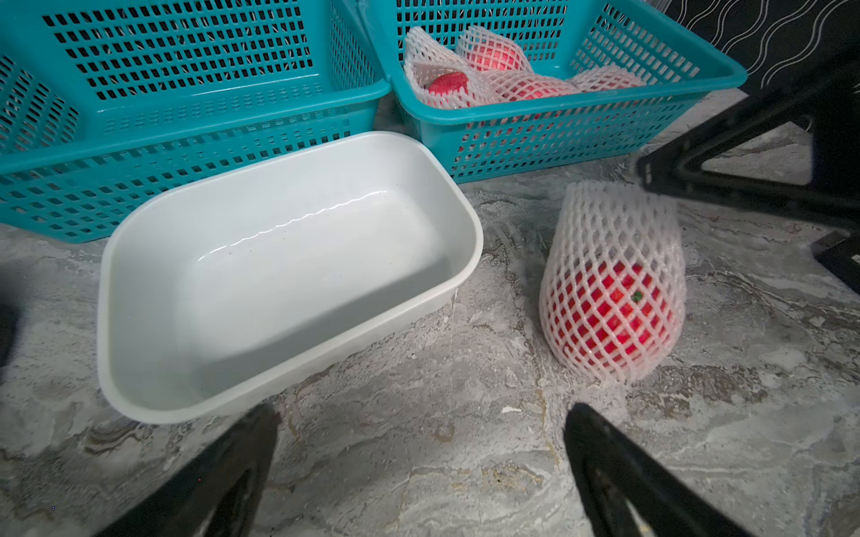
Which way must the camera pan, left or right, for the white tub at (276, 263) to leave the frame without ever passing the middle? Right
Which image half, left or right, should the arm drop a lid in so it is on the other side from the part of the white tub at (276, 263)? Right
